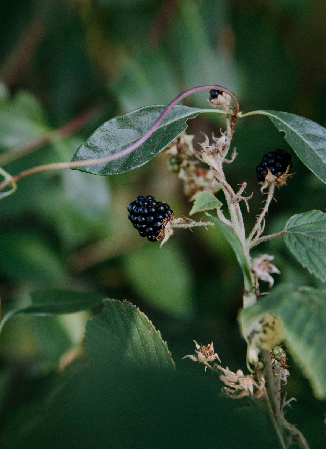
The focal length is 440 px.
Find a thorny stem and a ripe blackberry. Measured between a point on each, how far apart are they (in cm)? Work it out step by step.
Thorny stem: at (261, 216), depth ≈ 15.3 cm
Ripe blackberry: at (149, 216), depth ≈ 17.1 cm
Gap across the image ≈ 4.0 cm
Depth gap = 17.1 - 15.3 = 1.8 cm
Distance = √(gap across the image² + depth gap²) = √(4.0² + 1.8²) = 4.4 cm
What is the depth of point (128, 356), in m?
0.166
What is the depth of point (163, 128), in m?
0.168
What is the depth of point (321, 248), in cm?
15.4
